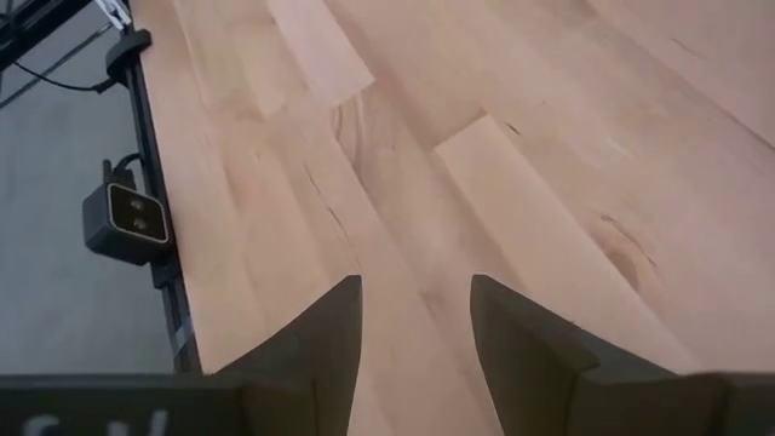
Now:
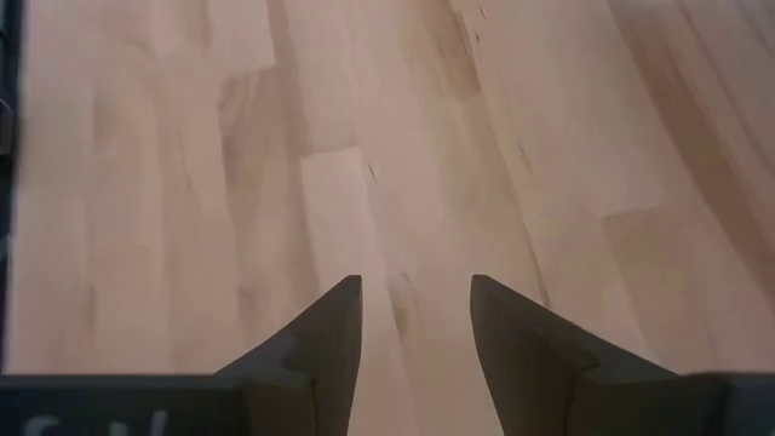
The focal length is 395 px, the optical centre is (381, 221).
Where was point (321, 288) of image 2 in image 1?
[513, 264]
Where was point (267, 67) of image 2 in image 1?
[367, 85]
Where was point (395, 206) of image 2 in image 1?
[557, 153]
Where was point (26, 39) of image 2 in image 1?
[161, 152]
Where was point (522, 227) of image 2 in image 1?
[726, 115]
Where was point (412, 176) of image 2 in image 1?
[561, 117]
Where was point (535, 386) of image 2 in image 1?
on the gripper
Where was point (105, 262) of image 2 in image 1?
[280, 313]
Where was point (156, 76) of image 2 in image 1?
[272, 135]
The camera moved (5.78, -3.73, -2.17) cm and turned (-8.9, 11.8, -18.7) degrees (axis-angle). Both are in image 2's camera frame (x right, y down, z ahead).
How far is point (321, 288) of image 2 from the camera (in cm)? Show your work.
Same point in image 1: (513, 264)
Lens distortion: small
Corrected for the turn = (513, 264) rotated by (8.9, -11.8, 18.7) degrees = (418, 228)
Disparity in x = 418 - 321 = 97 px
Pixels from centre = 418 - 381 = 37 px
Depth = (focal length * move right - pixels from centre * move ahead) / disparity = (395 * 5.78 - 37 * (-2.17)) / 97 = (2283.1 - (-80.29)) / 97 = 2363.39 / 97 = 24.4 cm
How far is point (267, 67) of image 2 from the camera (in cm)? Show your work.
Same point in image 1: (367, 85)
Lens distortion: small
Corrected for the turn = (367, 85) rotated by (8.9, -11.8, 18.7) degrees = (341, -1)
Disparity in x = 341 - 267 = 74 px
Pixels from centre = 341 - 381 = -40 px
Depth = (focal length * move right - pixels from centre * move ahead) / disparity = (395 * 5.78 - (-40) * (-2.17)) / 74 = (2283.1 - 86.8) / 74 = 2196.3 / 74 = 29.7 cm
